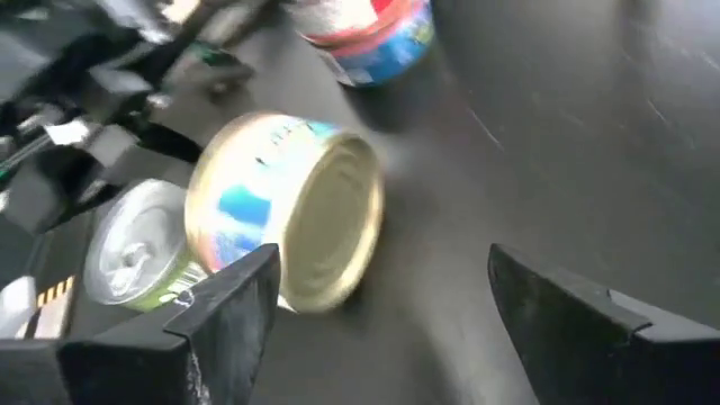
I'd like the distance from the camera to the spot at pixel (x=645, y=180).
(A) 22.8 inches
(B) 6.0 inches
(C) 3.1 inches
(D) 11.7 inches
(B)
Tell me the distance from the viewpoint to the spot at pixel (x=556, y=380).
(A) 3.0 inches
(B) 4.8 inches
(A)
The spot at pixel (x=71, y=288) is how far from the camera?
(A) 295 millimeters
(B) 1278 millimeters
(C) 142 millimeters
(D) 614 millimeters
(A)
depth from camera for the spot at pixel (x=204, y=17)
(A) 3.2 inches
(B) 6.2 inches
(B)
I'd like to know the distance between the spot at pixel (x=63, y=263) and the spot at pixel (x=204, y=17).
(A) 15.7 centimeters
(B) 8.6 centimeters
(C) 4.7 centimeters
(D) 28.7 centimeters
(D)
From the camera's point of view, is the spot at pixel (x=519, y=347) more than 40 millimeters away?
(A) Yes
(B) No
(A)
